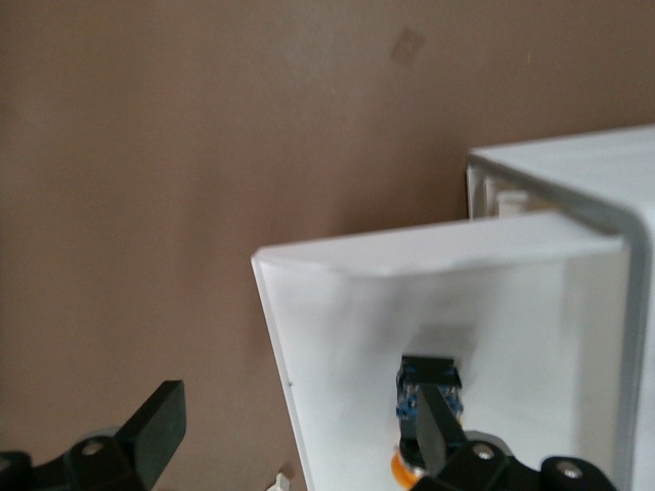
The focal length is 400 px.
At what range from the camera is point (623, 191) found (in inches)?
7.50

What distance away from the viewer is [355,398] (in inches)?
10.24

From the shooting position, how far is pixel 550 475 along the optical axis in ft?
0.310

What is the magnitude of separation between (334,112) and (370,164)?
6.5cm

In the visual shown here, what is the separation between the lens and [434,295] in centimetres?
22.5

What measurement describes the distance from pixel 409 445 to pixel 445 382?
1.67 inches

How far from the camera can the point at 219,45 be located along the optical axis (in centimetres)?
39.2

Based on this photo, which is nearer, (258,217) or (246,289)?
(258,217)

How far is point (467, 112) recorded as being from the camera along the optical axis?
39.4 centimetres

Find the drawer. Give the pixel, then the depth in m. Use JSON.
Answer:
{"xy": [338, 338], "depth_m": 0.244}

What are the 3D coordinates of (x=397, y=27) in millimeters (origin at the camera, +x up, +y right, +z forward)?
(210, 64, 375)

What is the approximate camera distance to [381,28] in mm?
376

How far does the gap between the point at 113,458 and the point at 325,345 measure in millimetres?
155

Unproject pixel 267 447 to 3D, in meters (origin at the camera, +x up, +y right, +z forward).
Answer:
(-0.282, -0.088, 0.554)

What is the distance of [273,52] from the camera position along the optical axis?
0.390 meters

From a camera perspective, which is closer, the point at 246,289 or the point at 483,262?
the point at 483,262

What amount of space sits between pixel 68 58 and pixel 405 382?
45.5cm

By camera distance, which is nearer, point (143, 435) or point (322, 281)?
point (143, 435)
